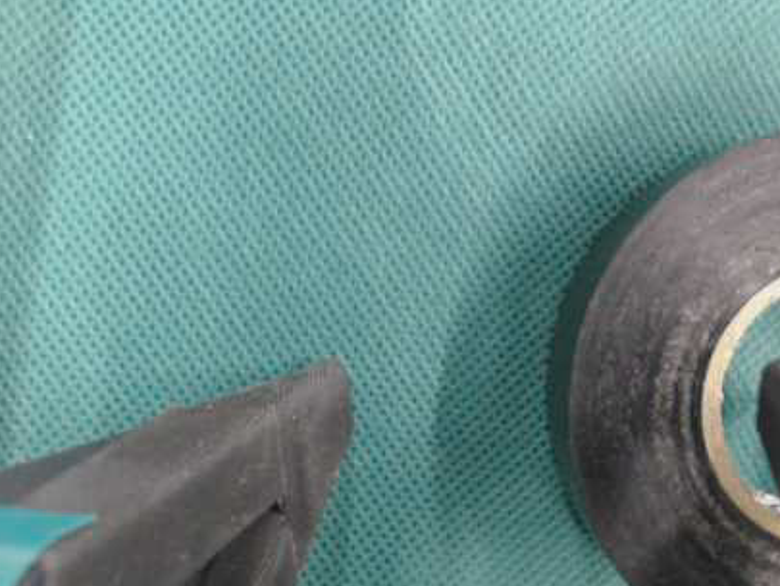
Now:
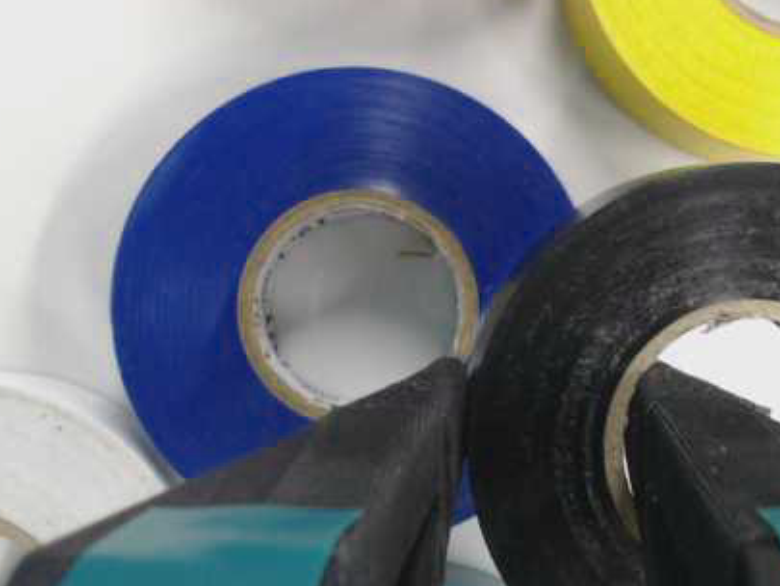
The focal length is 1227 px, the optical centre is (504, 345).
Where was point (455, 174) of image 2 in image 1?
out of view
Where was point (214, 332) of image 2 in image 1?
out of view
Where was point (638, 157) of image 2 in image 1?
out of view
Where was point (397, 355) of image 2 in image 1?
out of view
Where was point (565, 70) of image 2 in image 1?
out of view
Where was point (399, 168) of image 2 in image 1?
out of view
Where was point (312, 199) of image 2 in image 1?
out of view
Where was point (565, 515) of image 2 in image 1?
moved
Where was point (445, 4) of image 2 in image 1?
out of view
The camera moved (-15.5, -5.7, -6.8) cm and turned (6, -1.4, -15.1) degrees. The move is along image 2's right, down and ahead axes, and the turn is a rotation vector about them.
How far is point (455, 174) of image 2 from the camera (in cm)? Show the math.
In image 1: out of view, so can't triangulate
Depth ≈ 19.4 cm
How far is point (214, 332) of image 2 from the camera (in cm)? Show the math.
In image 1: out of view, so can't triangulate
Depth ≈ 19.1 cm
